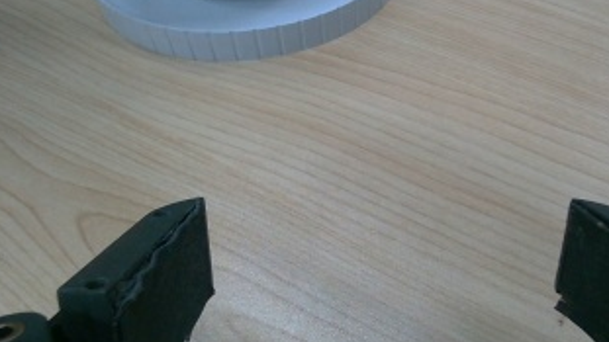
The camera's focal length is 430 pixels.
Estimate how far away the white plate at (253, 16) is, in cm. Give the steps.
Actual size ≈ 13.3 cm
Edges: (102, 8), (380, 8)
Size in the image = 380 - 102 = 278 px
Distance = focal length · actual size / size in the image = 430 · 13.3 / 278 = 20.6 cm
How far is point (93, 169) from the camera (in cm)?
16.0
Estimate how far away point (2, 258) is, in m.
0.14
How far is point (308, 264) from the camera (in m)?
0.14
